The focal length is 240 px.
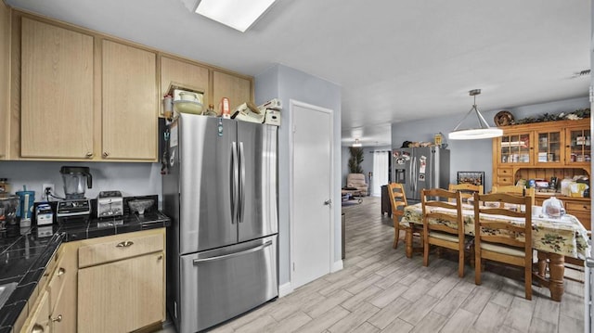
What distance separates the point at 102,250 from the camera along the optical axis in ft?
5.42

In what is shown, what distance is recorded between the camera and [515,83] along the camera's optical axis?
10.4 ft

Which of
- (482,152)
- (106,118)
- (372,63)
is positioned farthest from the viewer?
(482,152)

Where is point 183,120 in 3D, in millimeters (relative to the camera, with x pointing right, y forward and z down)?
(-872, 1847, -356)

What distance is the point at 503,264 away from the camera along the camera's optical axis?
313 cm

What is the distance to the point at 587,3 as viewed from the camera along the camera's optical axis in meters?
1.59

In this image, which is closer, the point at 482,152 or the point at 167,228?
the point at 167,228

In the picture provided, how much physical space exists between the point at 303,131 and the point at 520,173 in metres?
4.31

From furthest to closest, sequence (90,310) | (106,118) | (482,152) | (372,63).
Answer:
(482,152) → (372,63) → (106,118) → (90,310)

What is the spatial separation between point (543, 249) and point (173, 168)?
3.47 metres

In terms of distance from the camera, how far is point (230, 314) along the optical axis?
2.05 meters

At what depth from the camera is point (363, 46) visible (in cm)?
217

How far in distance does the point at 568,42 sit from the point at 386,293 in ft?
9.27

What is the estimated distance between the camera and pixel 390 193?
3.93 meters

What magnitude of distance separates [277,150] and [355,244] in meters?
2.52

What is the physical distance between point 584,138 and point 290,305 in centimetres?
483

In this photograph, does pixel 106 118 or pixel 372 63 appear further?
pixel 372 63

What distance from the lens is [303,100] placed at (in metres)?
2.66

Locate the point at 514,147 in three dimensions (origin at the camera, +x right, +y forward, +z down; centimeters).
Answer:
(383, 424, -33)

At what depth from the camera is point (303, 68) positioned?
2.57 m

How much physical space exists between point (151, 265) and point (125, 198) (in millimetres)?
800

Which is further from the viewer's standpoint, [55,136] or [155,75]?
[155,75]

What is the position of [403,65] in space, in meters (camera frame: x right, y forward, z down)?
(1.15, 2.60, -1.09)
